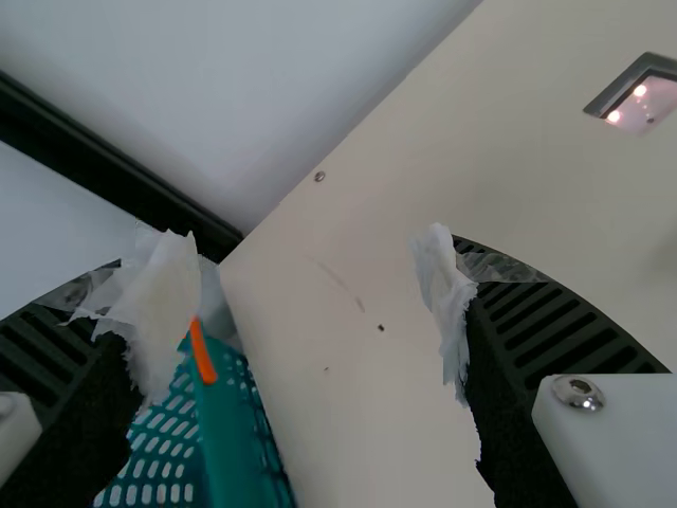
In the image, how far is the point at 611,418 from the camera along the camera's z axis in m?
0.062

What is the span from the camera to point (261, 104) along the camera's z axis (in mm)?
480

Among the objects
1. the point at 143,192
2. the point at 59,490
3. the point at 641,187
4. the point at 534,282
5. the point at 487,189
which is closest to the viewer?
the point at 59,490

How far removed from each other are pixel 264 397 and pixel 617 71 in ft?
1.359

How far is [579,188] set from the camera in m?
0.310

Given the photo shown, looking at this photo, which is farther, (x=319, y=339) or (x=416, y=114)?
(x=416, y=114)

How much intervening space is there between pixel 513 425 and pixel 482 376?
0.016 metres

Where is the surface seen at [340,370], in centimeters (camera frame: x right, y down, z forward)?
(0.1, 10.5, 35.1)

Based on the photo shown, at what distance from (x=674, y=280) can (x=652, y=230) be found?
0.123ft

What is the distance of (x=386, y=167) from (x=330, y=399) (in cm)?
23.6

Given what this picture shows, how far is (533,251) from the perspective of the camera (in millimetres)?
307

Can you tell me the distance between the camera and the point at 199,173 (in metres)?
0.496

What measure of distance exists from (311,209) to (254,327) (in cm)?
14.5

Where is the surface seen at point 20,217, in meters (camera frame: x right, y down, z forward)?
(-0.344, -0.032, 0.441)

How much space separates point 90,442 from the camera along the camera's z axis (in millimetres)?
80

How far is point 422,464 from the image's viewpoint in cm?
28.1

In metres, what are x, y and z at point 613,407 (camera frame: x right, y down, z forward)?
(0.043, 0.025, 0.063)

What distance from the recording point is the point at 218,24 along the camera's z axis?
417 mm

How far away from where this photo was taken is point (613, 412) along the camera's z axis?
63 millimetres

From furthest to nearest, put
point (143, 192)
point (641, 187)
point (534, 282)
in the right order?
point (143, 192), point (641, 187), point (534, 282)

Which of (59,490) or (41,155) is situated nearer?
(59,490)

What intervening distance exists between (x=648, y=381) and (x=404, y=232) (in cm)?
31.8

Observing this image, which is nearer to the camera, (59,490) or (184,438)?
(59,490)
